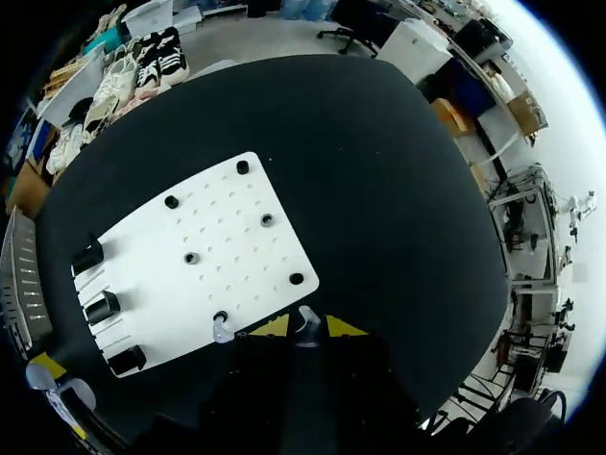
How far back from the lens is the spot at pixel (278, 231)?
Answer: Estimated at 19.2 cm.
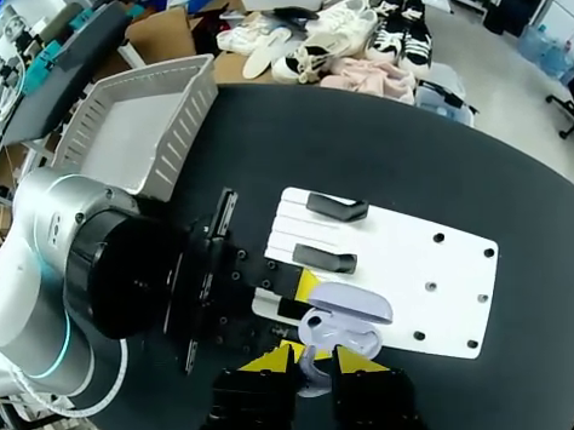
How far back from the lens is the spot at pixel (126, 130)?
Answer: Estimated at 43.2 cm.
